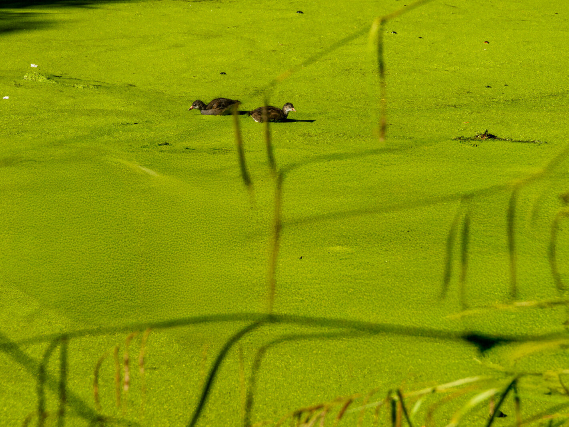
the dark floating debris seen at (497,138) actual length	44 cm
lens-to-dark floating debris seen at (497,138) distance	418 cm
